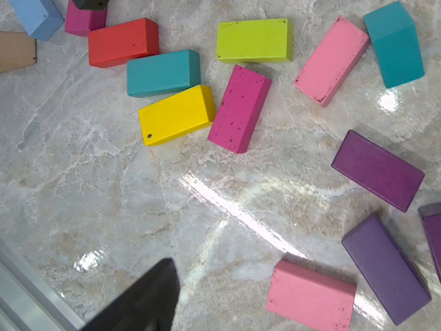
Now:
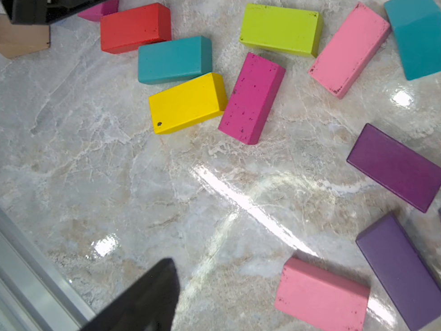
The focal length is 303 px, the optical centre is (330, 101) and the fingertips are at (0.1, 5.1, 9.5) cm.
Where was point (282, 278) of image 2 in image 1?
[273, 281]
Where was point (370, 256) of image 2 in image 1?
[356, 255]
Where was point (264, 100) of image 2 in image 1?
[252, 110]
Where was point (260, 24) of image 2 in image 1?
[236, 35]
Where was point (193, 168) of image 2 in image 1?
[183, 178]
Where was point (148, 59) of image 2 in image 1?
[137, 72]
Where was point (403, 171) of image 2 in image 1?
[385, 174]
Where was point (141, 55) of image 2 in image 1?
[129, 69]
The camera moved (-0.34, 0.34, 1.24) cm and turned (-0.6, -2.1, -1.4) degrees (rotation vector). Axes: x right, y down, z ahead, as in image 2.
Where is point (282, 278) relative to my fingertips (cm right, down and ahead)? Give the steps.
Match in image 1: (273, 281)
Lens distortion: small
Corrected for the turn = (273, 281) rotated by (0.6, 2.1, 1.4) degrees = (280, 274)
Parallax in y = 274 − 278 = -4 px, too small to triangulate
Depth ≈ 20.7 cm
Right of the camera ≈ -3.3 cm
Down from the camera ≈ 11.3 cm
From the fingertips = (right, down, depth) − fingertips = (-3.3, 11.3, 20.7) − (0.1, 5.1, 9.5) = (-3.4, 6.2, 11.2) cm
Between the fingers? no
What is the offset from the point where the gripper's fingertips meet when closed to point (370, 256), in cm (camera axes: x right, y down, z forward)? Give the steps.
Match in image 1: (356, 255)
Lens distortion: small
Corrected for the turn = (356, 255) rotated by (0.6, 2.1, 1.4) degrees = (363, 252)
Parallax in x = 363 − 370 = -7 px, too small to triangulate
Depth ≈ 19.5 cm
Right of the camera ≈ 2.6 cm
Down from the camera ≈ 9.3 cm
From the fingertips = (right, down, depth) − fingertips = (2.6, 9.3, 19.5) − (0.1, 5.1, 9.5) = (2.5, 4.2, 10.0) cm
Between the fingers? no
